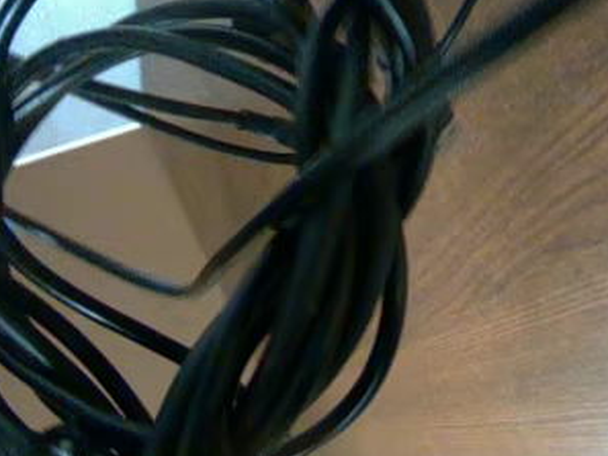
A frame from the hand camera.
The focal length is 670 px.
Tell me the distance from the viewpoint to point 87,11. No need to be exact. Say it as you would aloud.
Seventy-one centimetres.
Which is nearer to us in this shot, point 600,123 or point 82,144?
Point 600,123.
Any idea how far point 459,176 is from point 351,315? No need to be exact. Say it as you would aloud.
Eighteen centimetres.
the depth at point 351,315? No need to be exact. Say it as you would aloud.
Eleven centimetres.
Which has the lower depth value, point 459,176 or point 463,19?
Point 463,19.
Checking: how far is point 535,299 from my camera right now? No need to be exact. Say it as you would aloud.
Twenty-six centimetres.
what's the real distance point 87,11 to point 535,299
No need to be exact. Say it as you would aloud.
Fifty-nine centimetres.
